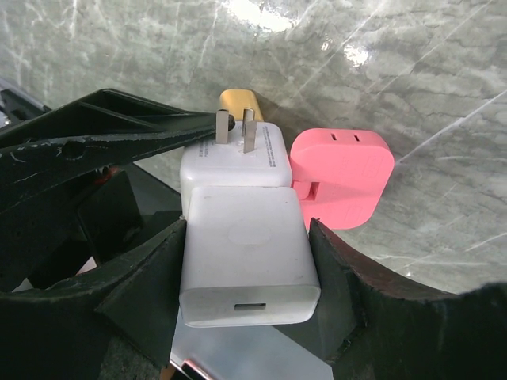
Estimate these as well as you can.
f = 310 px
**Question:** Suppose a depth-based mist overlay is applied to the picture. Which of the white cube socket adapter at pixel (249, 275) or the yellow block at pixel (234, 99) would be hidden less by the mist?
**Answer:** the white cube socket adapter

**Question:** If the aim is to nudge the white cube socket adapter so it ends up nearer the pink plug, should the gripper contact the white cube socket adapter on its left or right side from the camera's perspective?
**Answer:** left

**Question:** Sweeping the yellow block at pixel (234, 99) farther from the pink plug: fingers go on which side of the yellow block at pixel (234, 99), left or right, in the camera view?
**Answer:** right

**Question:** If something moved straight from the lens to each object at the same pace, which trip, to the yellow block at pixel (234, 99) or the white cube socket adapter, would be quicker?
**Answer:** the white cube socket adapter

